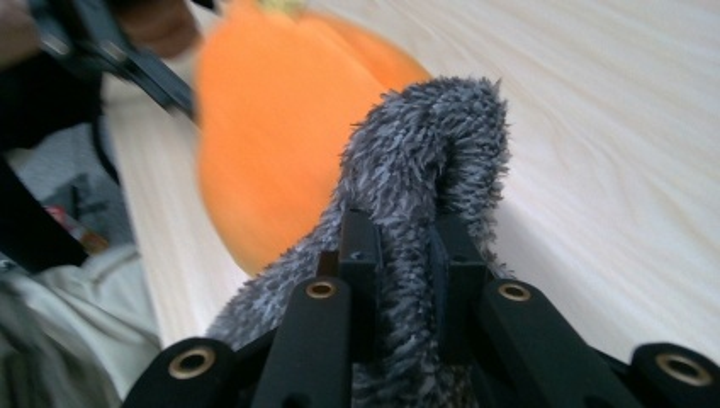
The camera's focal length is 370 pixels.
> Judge whether the plush at pixel (272, 128) lies more than 9.7 cm away from the camera. Answer in JSON.
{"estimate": true}
> Depth reading at the grey cloth at pixel (442, 160)? Use cm. Answer in JSON.
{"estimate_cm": 10.2}
> How much distance separates the camera from point (576, 45)? Use cm. Answer in JSON.
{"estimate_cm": 25.1}
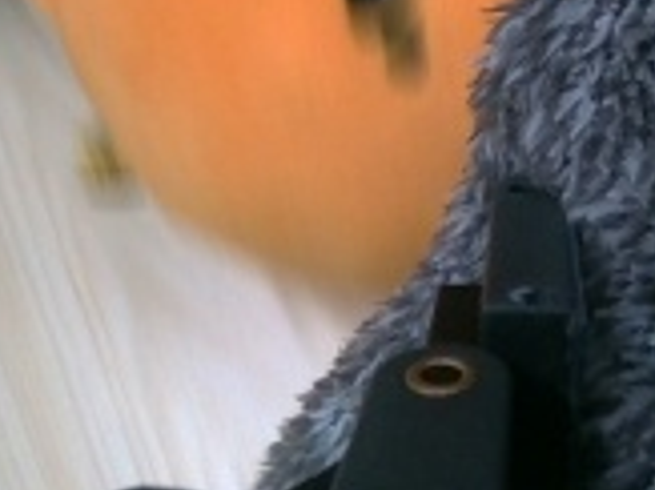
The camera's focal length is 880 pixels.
> Judge whether point (600, 42) lies more than 6 cm away from the camera. Answer in JSON.
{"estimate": true}
> Depth reading at point (552, 275)? Use cm. Answer in JSON.
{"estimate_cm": 7.6}
> How much distance separates the camera from point (295, 98)? Use cm. Answer in JSON.
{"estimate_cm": 14.7}
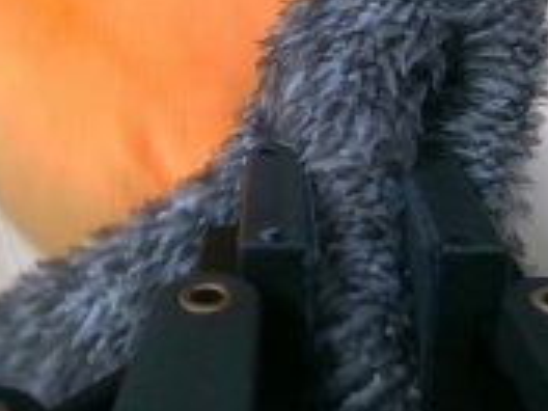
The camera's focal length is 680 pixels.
> Judge whether point (126, 94) lies more than 20 cm away from the camera. Answer in JSON.
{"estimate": false}
> Depth reading at the orange toy at pixel (101, 32)? Use cm. Answer in JSON.
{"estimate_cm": 14.1}
> How much distance separates the camera from point (266, 182)? Use cm. Answer in JSON.
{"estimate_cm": 8.7}
